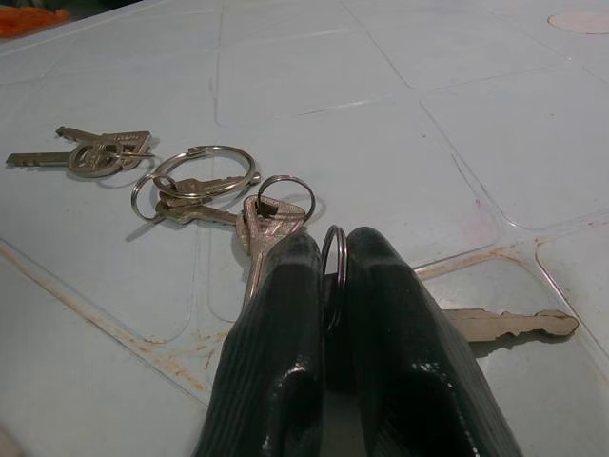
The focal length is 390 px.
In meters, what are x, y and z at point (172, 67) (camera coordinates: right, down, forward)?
(-0.084, -0.101, 0.246)

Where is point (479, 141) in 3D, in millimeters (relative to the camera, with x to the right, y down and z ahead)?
(75, -36, 166)

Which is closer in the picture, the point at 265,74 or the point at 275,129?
the point at 275,129

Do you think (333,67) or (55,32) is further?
(55,32)

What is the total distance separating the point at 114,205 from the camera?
5.94 inches

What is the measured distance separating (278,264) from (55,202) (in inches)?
4.85

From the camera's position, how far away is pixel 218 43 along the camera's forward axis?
271mm

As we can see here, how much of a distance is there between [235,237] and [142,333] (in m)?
0.04

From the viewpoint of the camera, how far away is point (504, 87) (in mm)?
201

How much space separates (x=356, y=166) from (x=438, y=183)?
0.03 meters

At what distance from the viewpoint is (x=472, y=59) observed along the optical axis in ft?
0.74

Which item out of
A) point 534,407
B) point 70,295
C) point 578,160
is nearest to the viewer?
point 534,407

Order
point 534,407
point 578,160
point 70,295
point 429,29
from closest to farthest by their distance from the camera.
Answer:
1. point 534,407
2. point 70,295
3. point 578,160
4. point 429,29

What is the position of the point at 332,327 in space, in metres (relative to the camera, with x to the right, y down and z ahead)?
(0.007, 0.025, 0.094)

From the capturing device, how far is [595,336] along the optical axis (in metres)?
0.10

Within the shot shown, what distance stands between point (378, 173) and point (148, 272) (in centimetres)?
9.2

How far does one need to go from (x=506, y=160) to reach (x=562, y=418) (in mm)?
101

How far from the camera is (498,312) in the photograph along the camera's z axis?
0.346 feet

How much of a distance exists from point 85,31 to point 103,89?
12.0 cm

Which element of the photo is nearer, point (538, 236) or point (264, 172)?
point (538, 236)

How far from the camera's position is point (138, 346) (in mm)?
106

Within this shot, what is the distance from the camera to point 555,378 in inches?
3.62

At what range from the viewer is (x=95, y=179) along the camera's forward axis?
0.17m
